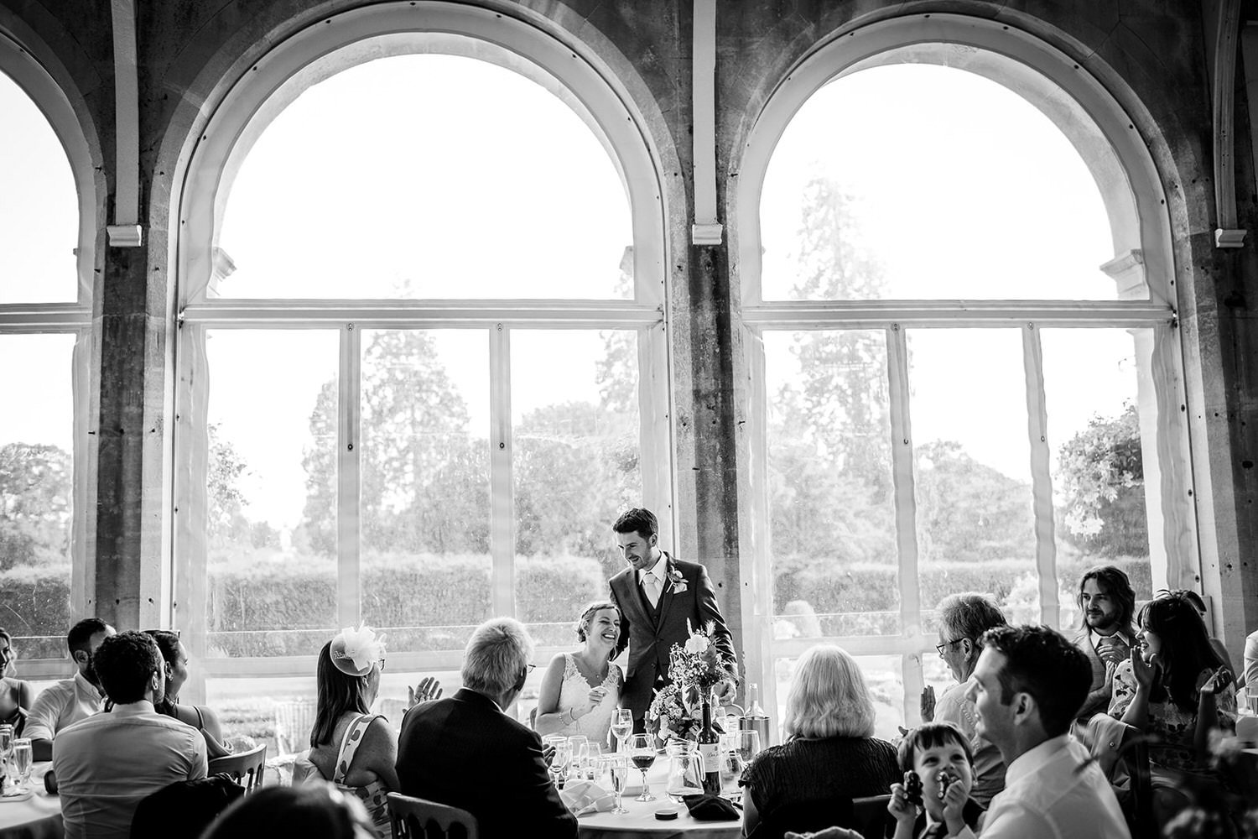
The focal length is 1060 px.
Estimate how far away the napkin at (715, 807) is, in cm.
345.9
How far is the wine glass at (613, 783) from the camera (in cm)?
365.0
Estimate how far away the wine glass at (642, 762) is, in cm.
367.4
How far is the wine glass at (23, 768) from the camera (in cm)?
392.6
